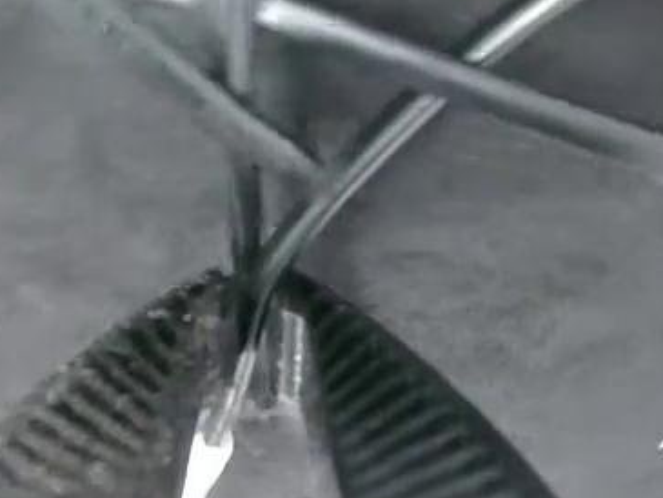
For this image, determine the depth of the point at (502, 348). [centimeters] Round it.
Approximately 15 centimetres.

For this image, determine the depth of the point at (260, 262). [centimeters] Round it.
Approximately 13 centimetres.

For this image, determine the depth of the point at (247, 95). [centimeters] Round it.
Approximately 11 centimetres.

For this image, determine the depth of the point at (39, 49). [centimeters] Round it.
Approximately 11 centimetres.

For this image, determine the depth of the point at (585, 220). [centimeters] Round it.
Approximately 13 centimetres.

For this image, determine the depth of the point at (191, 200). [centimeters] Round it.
Approximately 13 centimetres.

